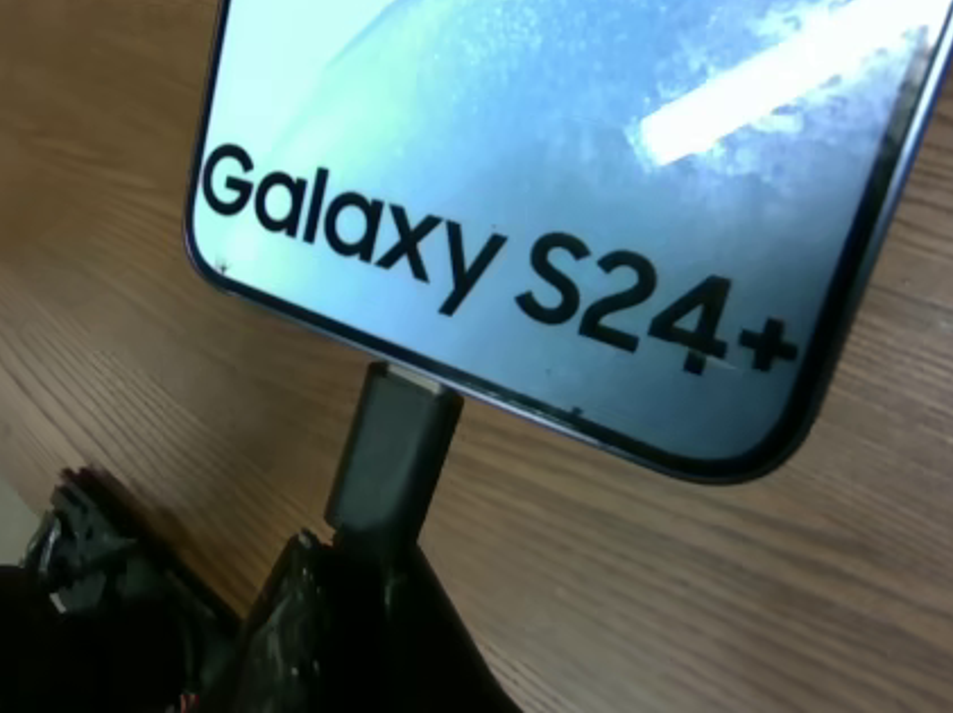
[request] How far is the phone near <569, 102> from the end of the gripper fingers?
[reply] My estimate: 62 mm.
